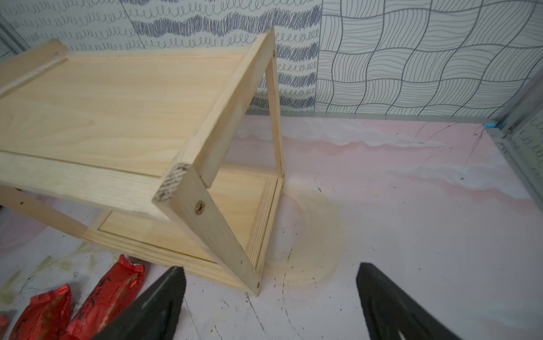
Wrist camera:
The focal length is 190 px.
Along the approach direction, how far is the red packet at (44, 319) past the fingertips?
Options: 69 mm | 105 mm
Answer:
69 mm
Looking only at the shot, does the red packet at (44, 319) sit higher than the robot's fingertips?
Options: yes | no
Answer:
no
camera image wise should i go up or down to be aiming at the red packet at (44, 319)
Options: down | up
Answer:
down
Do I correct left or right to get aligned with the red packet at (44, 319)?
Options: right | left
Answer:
left
